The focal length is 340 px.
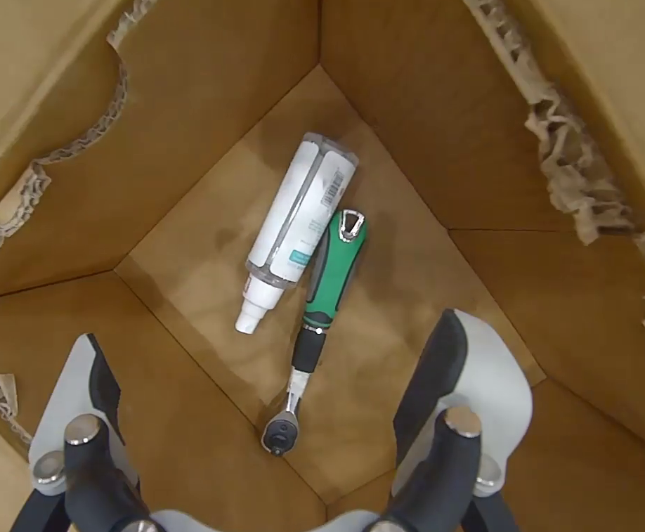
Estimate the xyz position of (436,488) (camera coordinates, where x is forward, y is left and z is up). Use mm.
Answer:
(65, -22, -44)

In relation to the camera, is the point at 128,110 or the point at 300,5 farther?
the point at 300,5

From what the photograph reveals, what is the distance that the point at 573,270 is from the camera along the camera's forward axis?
0.141 m

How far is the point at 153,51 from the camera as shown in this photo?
115 millimetres

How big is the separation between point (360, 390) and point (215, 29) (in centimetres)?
25.1

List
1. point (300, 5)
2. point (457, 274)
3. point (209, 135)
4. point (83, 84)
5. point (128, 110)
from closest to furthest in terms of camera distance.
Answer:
1. point (83, 84)
2. point (128, 110)
3. point (300, 5)
4. point (209, 135)
5. point (457, 274)

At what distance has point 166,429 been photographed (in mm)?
198

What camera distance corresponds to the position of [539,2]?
0.085 metres

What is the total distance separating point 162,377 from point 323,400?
0.421 ft

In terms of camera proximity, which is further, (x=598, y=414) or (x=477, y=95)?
(x=598, y=414)

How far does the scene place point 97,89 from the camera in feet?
0.366

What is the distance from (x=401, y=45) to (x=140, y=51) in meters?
0.094

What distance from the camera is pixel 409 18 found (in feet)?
0.397

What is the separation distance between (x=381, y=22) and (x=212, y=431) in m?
0.257

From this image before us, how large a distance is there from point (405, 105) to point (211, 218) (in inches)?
6.04

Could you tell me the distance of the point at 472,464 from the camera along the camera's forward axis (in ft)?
0.227

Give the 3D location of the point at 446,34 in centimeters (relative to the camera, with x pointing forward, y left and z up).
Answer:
(11.1, -3.7, 7.0)

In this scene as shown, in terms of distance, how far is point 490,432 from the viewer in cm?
7.7

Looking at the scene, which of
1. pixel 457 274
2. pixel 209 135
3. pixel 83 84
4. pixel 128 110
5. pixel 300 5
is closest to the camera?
pixel 83 84

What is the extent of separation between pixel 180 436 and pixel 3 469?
0.334 ft

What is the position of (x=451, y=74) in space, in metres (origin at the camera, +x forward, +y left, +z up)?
(0.124, -0.043, 0.064)

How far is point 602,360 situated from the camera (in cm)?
16.6
